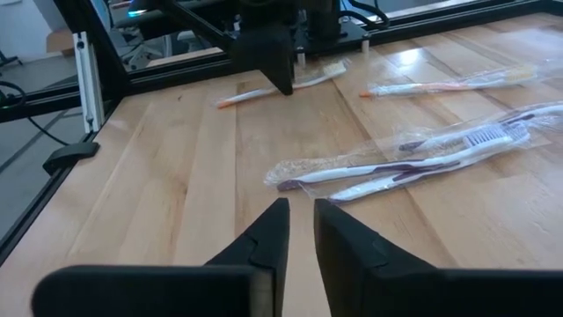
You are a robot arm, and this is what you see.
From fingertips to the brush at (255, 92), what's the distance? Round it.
31 cm
